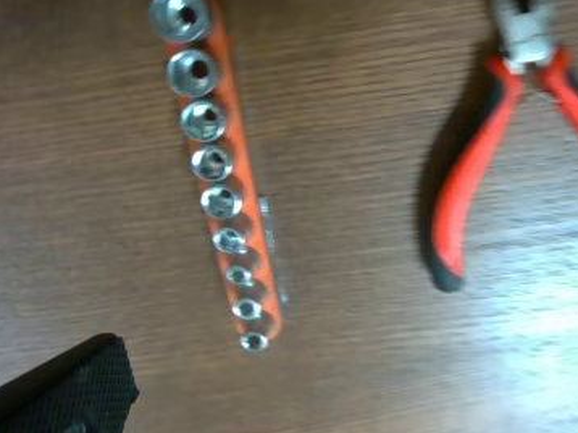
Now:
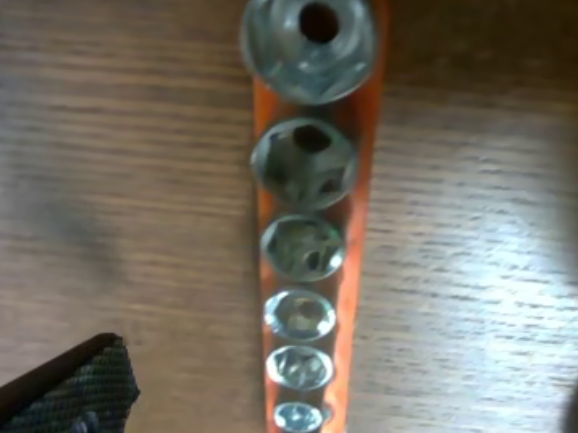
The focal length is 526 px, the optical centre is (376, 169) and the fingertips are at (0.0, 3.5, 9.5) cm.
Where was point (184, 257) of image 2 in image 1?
[156, 180]
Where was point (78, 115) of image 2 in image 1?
[87, 103]
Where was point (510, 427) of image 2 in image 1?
[386, 264]
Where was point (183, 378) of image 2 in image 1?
[170, 275]
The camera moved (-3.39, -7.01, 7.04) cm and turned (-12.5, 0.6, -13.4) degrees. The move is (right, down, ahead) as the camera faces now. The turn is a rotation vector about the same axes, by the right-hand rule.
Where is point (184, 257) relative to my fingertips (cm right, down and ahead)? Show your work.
Same point in image 1: (156, 180)
Lens distortion: small
With the camera's turn undone = (156, 180) rotated by (12.5, -0.6, 13.4) degrees = (160, 10)
Parallax in y = 10 - 257 = -247 px
Pixels from centre = 10 - 169 = -159 px
Depth = (focal length · move down - pixels from centre · move ahead) / parallax = (526 · (-7.01) - (-159) · 7.04) / (-247) = (-3687.26 - (-1119.36)) / (-247) = -2567.9 / (-247) = 10.4 cm
Right of the camera = (x - centre x) · depth / focal length = (184 - 376) · 10.4 / 526 = -3.8 cm
Down from the camera = (y - centre y) · depth / focal length = (257 - 169) · 10.4 / 526 = 1.7 cm
Offset = (right, down, depth) - fingertips = (-3.8, 1.7, 10.4) - (0.0, 3.5, 9.5) = (-3.8, -1.8, 0.9) cm
Is that point where the fingertips would close? no
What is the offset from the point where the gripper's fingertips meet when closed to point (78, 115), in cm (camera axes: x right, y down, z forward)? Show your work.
Same point in image 1: (87, 103)
Lens distortion: small
With the camera's turn undone = (87, 103) rotated by (12.5, -0.6, 13.4) degrees = (99, -91)
Parallax in y = -91 - 115 = -206 px
Pixels from centre = -91 - 169 = -260 px
Depth = (focal length · move down - pixels from centre · move ahead) / parallax = (526 · (-7.01) - (-260) · 7.04) / (-206) = (-3687.26 - (-1830.4)) / (-206) = -1856.86 / (-206) = 9.0 cm
Right of the camera = (x - centre x) · depth / focal length = (78 - 376) · 9.0 / 526 = -5.1 cm
Down from the camera = (y - centre y) · depth / focal length = (115 - 169) · 9.0 / 526 = -0.9 cm
Offset = (right, down, depth) - fingertips = (-5.1, -0.9, 9.0) - (0.0, 3.5, 9.5) = (-5.1, -4.4, -0.5) cm
Is that point where the fingertips would close? no
